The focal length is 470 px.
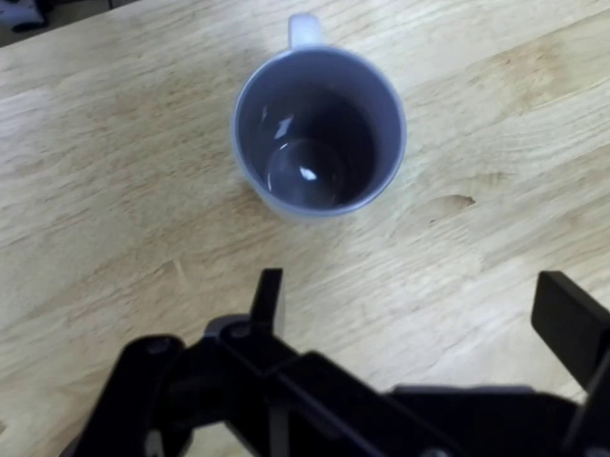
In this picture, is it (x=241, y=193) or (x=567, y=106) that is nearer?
(x=241, y=193)

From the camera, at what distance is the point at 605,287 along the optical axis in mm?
358

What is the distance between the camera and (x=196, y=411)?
0.114 metres

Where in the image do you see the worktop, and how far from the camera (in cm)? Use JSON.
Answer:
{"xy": [105, 241], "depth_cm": 33.7}

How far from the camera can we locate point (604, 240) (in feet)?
1.185

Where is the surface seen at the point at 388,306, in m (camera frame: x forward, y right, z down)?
(0.347, 0.063, 0.059)

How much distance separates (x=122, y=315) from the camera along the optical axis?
1.097ft

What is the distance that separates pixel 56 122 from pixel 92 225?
78 millimetres

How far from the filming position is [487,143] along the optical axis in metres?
0.361

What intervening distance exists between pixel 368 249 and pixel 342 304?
0.045 m

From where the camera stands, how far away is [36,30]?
1.037 meters

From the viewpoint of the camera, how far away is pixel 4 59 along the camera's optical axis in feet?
1.125

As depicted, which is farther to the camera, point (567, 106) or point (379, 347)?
point (567, 106)

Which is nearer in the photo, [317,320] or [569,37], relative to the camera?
[317,320]

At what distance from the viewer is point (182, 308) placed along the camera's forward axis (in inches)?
13.27

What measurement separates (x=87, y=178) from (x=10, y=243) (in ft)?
0.224

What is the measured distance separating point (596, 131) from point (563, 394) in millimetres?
211

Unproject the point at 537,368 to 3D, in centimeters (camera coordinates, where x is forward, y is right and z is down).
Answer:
(35.1, 17.8, 10.8)
